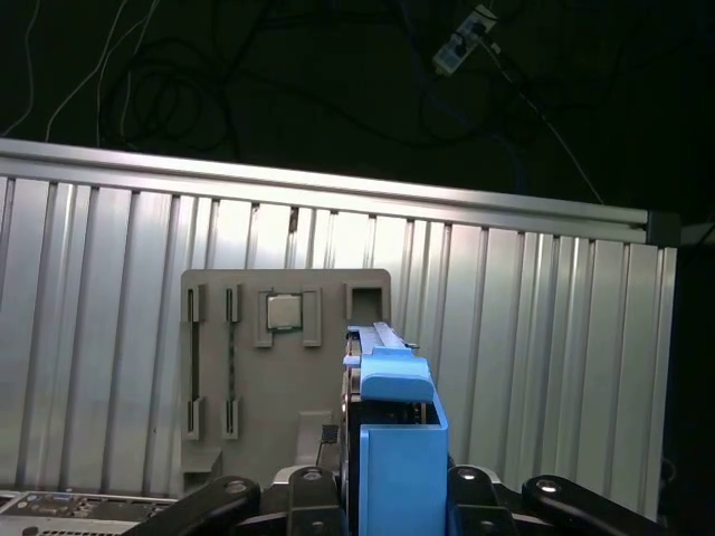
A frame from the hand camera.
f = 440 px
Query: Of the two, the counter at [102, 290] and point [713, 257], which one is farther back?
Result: point [713, 257]
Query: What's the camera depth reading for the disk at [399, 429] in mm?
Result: 107 millimeters
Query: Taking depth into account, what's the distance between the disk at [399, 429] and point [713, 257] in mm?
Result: 1603 millimeters
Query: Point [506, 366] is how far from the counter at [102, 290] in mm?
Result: 418 millimeters
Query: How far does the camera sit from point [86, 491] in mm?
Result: 429 millimeters
